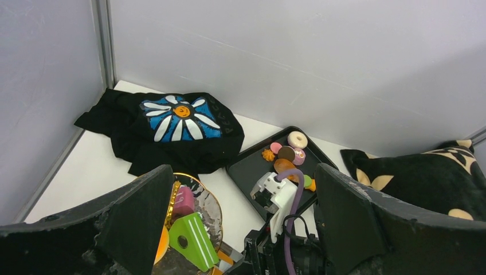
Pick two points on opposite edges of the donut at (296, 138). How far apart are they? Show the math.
Actual span ~ 6.9 cm
Opposite edges: (287, 140), (307, 140)
Span in the image = 307 - 287 = 20 px
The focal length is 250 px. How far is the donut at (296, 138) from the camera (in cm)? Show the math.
Depth = focal length * actual span / span in the image = 250 * 6.9 / 20 = 86.2 cm
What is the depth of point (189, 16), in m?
0.612
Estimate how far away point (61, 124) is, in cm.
58.2
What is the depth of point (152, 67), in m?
0.732
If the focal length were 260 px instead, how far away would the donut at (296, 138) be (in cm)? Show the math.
Depth = focal length * actual span / span in the image = 260 * 6.9 / 20 = 89.7 cm
